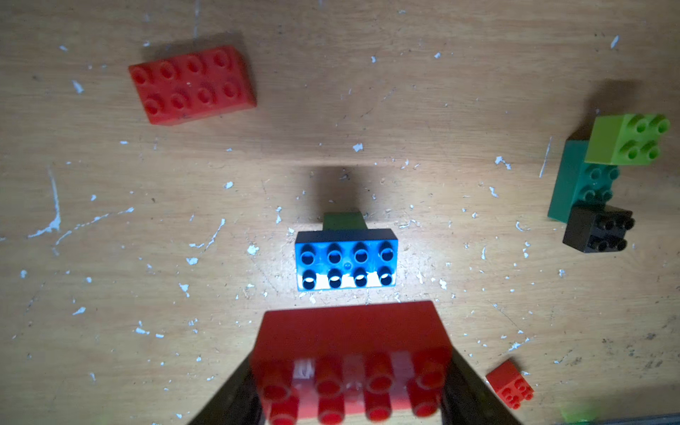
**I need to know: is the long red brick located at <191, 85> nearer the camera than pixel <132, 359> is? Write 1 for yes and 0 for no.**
1

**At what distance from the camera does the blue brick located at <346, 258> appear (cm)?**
Maybe 14.3 centimetres.

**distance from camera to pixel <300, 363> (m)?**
About 0.068 metres from the camera.

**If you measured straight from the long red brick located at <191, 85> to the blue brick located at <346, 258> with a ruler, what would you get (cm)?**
They're about 13.8 centimetres apart.

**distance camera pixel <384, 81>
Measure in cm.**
Approximately 17.0 centimetres.

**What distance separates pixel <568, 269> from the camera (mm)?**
Close to 235 millimetres.

